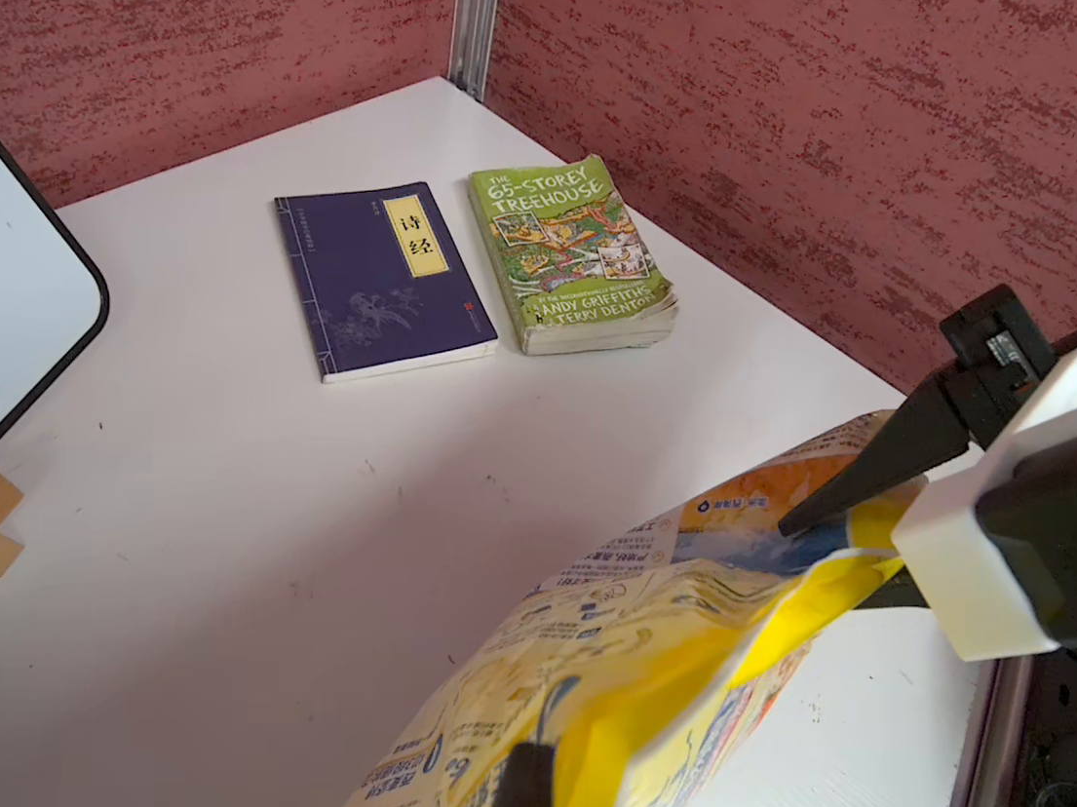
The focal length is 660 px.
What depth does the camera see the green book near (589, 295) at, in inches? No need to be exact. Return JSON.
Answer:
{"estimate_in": 21}
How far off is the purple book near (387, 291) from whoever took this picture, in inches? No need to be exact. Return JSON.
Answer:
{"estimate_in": 20}
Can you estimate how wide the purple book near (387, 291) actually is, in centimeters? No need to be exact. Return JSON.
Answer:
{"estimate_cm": 13}
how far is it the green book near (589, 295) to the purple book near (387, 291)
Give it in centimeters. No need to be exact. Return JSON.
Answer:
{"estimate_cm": 16}
